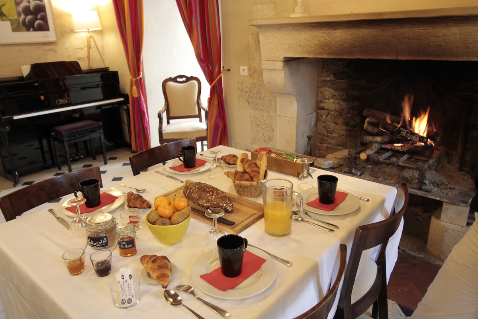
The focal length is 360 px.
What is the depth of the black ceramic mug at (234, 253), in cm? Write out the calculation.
Opposite edges: (232, 234), (232, 277)
Real span across the view ≈ 11.9 cm
Apparent span = 277 − 234 = 43 px
Distance = focal length × real span / apparent span = 360 × 11.9 / 43 = 99.6 cm
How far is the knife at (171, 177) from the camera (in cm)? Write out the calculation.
Opposite edges: (155, 171), (184, 182)
Real span across the view ≈ 15.1 cm
Apparent span = √((184 − 155)² + (182 − 171)²) = 31 px
Distance = focal length × real span / apparent span = 360 × 15.1 / 31 = 175.4 cm
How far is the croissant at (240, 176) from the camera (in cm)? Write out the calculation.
Opposite edges: (224, 174), (249, 174)
Real span across the view ≈ 10.2 cm
Apparent span = 249 − 224 = 25 px
Distance = focal length × real span / apparent span = 360 × 10.2 / 25 = 146.9 cm
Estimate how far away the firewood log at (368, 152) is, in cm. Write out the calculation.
Opposite edges: (360, 158), (379, 143)
Real span across the view ≈ 19.3 cm
Apparent span = √((379 − 360)² + (158 − 143)²) = 24 px
Distance = focal length × real span / apparent span = 360 × 19.3 / 24 = 289.5 cm
